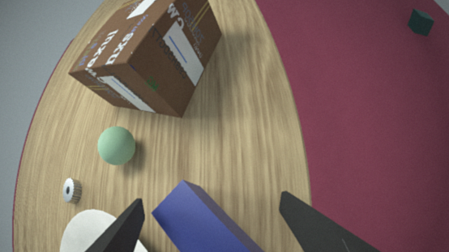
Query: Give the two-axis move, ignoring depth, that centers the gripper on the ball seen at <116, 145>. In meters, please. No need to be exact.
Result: 0.08m to the left; 0.03m up.
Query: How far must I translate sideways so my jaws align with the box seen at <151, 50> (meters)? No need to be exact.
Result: 0.04m to the left.
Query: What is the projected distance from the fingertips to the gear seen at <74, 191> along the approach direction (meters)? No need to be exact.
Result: 0.08m.
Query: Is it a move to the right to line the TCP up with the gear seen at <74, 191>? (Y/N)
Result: N.
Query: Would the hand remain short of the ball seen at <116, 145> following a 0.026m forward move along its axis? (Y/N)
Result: Y.
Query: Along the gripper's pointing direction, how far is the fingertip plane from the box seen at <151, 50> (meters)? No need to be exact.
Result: 0.03m.
